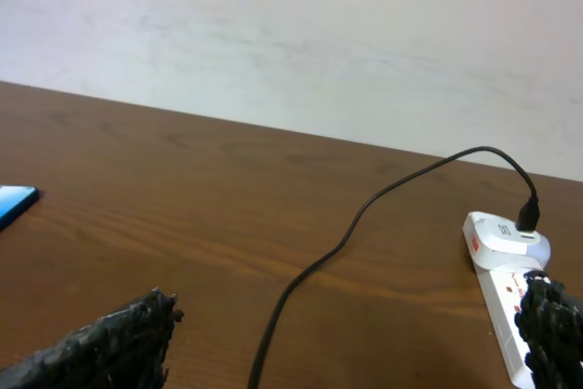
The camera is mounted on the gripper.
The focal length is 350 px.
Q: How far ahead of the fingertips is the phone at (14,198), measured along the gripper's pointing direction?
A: 9.8 inches
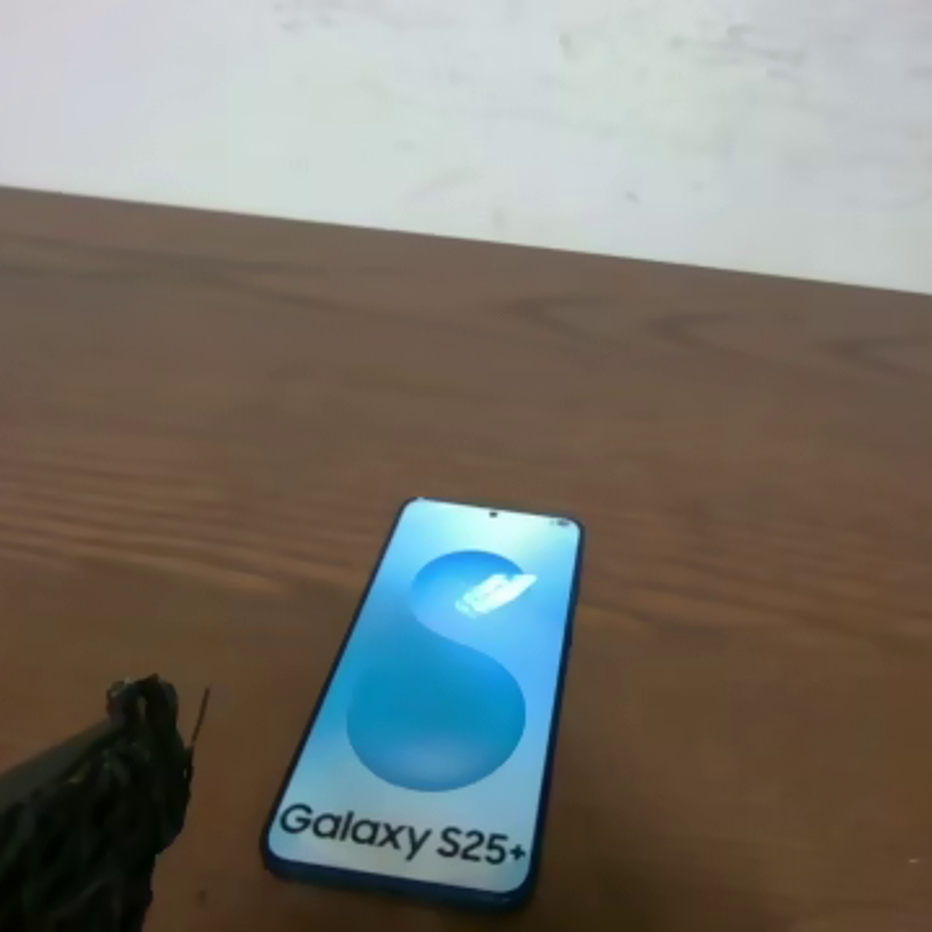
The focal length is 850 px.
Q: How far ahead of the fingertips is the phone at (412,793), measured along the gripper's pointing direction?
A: 4.0 inches
